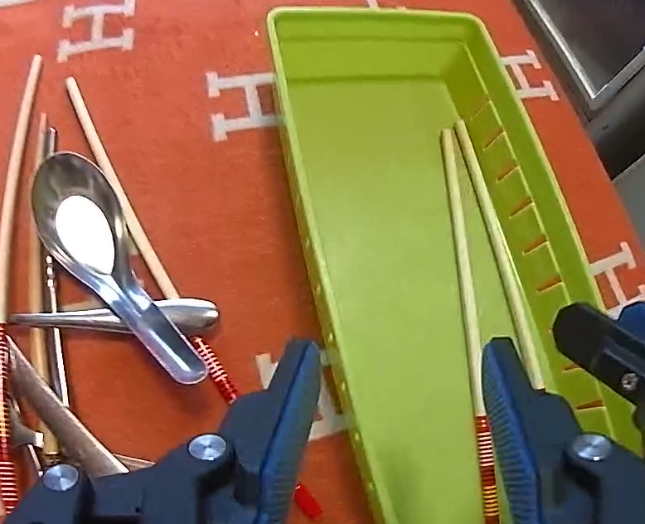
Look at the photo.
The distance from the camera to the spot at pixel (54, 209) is 20 cm.
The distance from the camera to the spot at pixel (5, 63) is 24 cm.
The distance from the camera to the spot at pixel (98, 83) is 24 cm.
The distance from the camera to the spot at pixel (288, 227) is 23 cm.
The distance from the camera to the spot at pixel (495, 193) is 25 cm.
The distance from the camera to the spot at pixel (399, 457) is 20 cm.
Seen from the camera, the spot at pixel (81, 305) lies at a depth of 20 cm.
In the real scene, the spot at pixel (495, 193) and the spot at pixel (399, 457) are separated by 14 cm, point to point.
